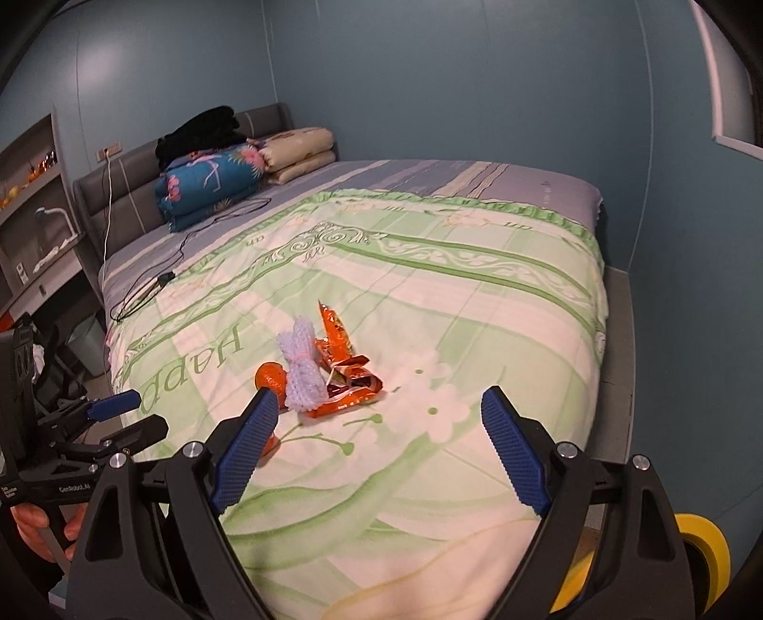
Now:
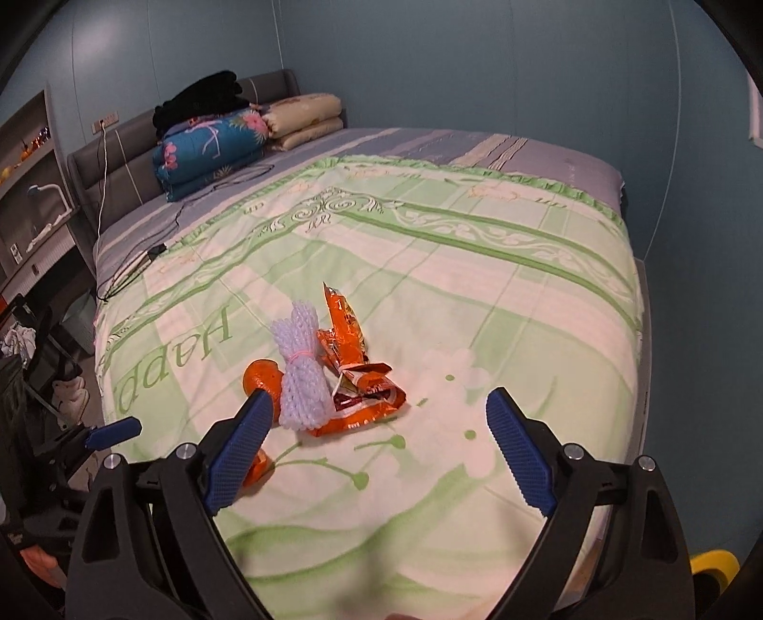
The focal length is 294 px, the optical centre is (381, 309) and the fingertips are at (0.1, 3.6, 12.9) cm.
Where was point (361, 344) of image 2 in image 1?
[350, 349]
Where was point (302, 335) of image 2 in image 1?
[302, 342]
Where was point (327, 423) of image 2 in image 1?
[322, 405]
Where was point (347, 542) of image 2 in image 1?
[337, 497]
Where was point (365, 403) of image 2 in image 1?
[351, 390]
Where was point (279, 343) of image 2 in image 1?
[283, 349]
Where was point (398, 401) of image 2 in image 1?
[377, 388]
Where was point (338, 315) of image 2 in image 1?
[330, 325]
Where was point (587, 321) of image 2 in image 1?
[539, 323]
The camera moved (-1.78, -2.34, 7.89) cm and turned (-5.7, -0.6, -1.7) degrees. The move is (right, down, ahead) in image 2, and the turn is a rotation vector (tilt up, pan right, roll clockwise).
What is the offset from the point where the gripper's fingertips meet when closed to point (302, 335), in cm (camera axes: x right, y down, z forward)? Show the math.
Same point in image 1: (302, 342)
Lens distortion: small
Without the rotation = (302, 342) rotated by (5.7, 0.6, 1.7) degrees = (305, 310)
Disparity in y = 310 - 335 = -25 px
Pixels from centre = 310 - 309 = 1 px
Depth = (focal length * move down - pixels from centre * move ahead) / disparity = (294 * (-2.34) - 1 * 7.89) / (-25) = (-687.96 - 7.89) / (-25) = -695.85 / (-25) = 27.8 cm
Right of the camera ≈ -7.7 cm
Down from the camera ≈ 2.5 cm
From the fingertips = (right, down, depth) - fingertips = (-7.7, 2.5, 27.8) - (0.1, 3.6, 12.9) = (-7.8, -1.1, 14.9) cm
Between the fingers? no
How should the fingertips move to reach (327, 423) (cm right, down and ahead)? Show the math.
Same point in image 1: (322, 405)
Lens distortion: small
Without the rotation = (322, 405) rotated by (5.7, 0.6, 1.7) degrees = (324, 372)
Disparity in y = 372 - 423 = -51 px
Pixels from centre = 372 - 309 = 63 px
Depth = (focal length * move down - pixels from centre * move ahead) / disparity = (294 * (-2.34) - 63 * 7.89) / (-51) = (-687.96 - 497.07) / (-51) = -1185.03 / (-51) = 23.2 cm
Right of the camera ≈ -4.5 cm
Down from the camera ≈ 9.6 cm
From the fingertips = (right, down, depth) - fingertips = (-4.5, 9.6, 23.2) - (0.1, 3.6, 12.9) = (-4.6, 6.0, 10.3) cm
Between the fingers? no
